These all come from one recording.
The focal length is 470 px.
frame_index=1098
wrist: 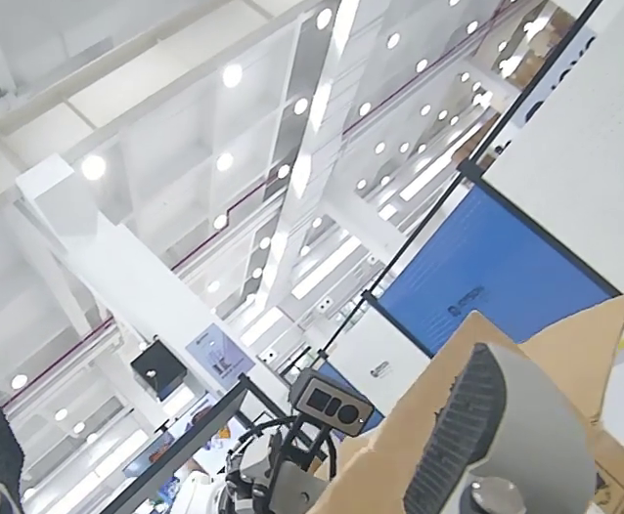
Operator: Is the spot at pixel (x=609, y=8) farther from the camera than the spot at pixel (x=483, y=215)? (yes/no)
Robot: no
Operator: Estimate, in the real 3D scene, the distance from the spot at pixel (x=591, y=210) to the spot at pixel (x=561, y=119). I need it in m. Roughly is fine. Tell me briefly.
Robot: The distance is about 0.5 m.
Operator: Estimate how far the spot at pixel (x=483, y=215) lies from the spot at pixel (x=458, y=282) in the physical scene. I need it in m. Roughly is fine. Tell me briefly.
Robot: My estimate is 0.6 m.
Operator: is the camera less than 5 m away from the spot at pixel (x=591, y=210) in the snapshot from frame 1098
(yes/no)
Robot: yes
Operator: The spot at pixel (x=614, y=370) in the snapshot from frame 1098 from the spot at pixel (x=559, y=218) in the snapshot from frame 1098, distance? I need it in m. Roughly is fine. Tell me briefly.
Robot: roughly 0.8 m
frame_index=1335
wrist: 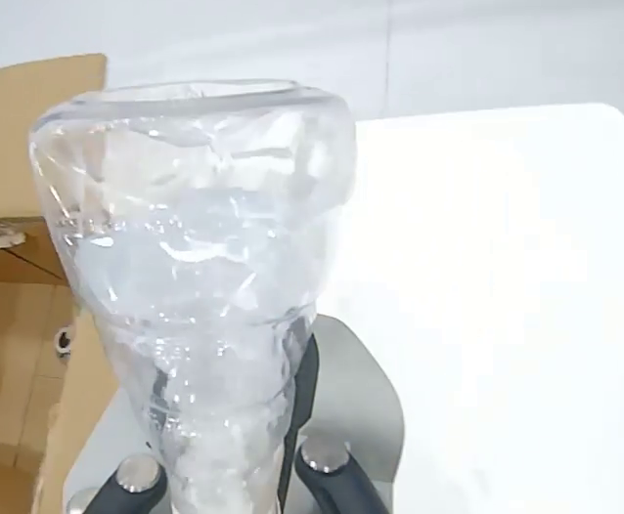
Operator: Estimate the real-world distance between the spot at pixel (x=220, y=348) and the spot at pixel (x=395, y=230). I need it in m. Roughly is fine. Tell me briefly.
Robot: It comes to 0.4 m.
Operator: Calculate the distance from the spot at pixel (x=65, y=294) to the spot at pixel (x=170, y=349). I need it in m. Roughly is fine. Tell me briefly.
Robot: Looks like 0.5 m.
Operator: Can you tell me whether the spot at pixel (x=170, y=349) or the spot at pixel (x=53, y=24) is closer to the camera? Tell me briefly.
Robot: Going with the spot at pixel (x=170, y=349).
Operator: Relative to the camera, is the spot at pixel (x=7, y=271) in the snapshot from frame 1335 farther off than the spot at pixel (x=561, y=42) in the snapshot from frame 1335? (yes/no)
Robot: no
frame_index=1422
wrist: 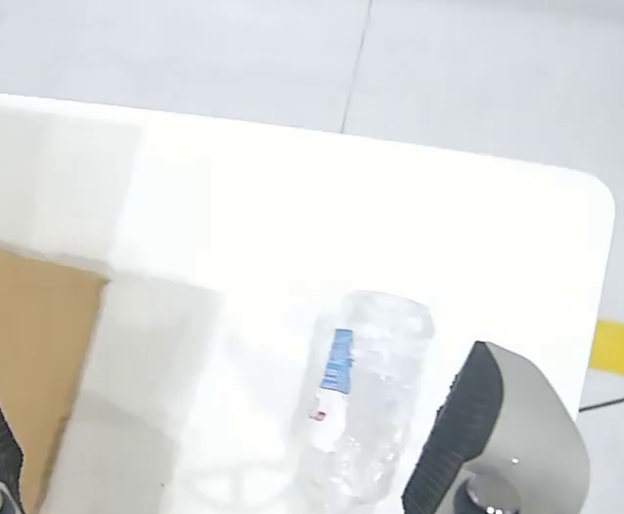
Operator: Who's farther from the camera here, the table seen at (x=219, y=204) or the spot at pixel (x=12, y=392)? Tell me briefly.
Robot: The more distant is the table seen at (x=219, y=204).
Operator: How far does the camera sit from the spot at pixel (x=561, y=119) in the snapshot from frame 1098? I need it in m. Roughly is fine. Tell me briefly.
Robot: Close to 2.2 m.
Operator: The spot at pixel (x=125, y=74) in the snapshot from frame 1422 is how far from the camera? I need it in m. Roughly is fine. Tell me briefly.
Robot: Depth: 1.2 m.
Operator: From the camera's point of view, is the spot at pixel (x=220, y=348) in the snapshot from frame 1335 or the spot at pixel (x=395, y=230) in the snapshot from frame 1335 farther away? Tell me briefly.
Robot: That would be the spot at pixel (x=395, y=230) in the snapshot from frame 1335.
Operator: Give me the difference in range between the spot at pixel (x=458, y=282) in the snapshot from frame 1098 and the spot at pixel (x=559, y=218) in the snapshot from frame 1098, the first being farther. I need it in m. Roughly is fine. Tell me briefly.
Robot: Around 0.7 m deeper.
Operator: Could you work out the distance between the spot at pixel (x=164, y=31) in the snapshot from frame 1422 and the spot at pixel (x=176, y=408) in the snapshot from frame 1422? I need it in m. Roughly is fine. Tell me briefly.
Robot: Just about 1.1 m.
